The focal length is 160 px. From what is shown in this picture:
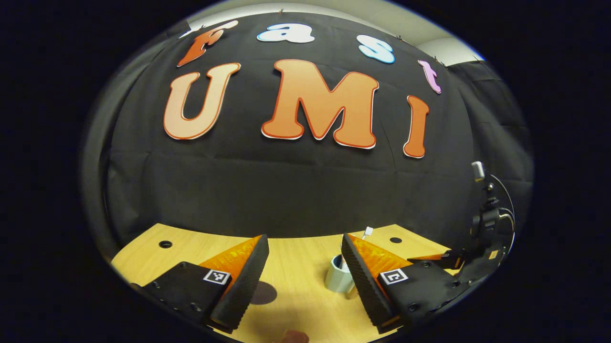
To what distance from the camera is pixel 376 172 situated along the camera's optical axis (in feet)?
1.914

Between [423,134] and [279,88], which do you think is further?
[423,134]

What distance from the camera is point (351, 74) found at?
1.542ft

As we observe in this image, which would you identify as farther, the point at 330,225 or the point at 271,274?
the point at 330,225

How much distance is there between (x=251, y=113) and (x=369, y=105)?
0.444 meters

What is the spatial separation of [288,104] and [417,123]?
0.644 meters

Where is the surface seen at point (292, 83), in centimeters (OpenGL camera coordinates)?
(-4.4, 36.3, -44.0)

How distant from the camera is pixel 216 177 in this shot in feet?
1.458

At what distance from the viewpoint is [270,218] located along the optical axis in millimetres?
514

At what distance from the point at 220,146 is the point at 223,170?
8.7 cm

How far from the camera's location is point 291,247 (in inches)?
20.00

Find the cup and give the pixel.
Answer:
(339,276)

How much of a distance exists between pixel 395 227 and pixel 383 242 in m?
0.213

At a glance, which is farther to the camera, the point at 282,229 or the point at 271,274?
the point at 282,229

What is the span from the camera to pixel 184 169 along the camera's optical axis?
16.16 inches

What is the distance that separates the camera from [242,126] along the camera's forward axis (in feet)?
1.436

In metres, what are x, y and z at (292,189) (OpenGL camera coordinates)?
(-0.045, -0.055, -0.516)

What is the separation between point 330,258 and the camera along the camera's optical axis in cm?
45.3
